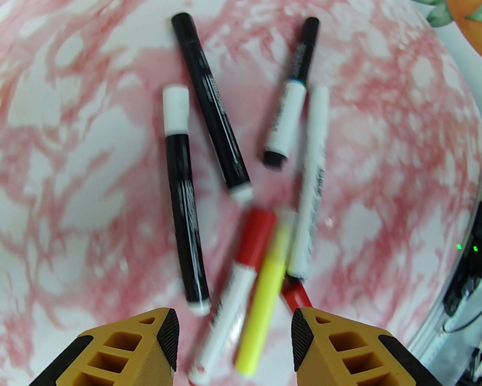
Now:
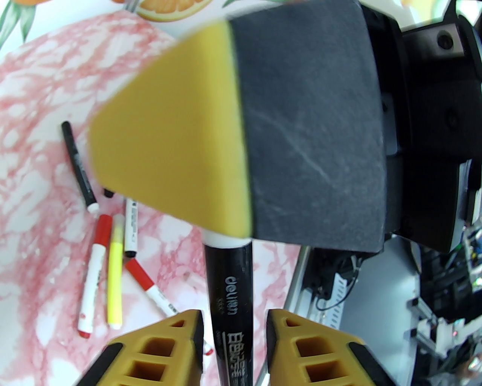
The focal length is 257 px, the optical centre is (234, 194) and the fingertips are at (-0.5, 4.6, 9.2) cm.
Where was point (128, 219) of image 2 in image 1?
[305, 219]
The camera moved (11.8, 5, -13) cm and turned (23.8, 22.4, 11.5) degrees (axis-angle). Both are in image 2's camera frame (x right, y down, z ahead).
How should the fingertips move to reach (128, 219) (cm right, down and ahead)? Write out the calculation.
In image 1: (305, 219)
Lens distortion: small
Corrected for the turn = (305, 219) rotated by (-23.8, -22.4, -11.5) degrees = (220, 330)
Parallax in y = 330 − 219 = 111 px
Pixels from centre = 330 − 194 = 136 px
Depth = (focal length × move down − pixels from centre × move ahead) / parallax = (257 × 5 − 136 × (-13)) / 111 = (1285 − (-1768)) / 111 = 3053 / 111 = 27.5 cm
Right of the camera ≈ -12.1 cm
Down from the camera ≈ 2.9 cm
From the fingertips = (right, down, depth) − fingertips = (-12.1, 2.9, 27.5) − (-0.5, 4.6, 9.2) = (-11.6, -1.7, 18.3) cm
If I closed now, would that point be between the fingertips? no
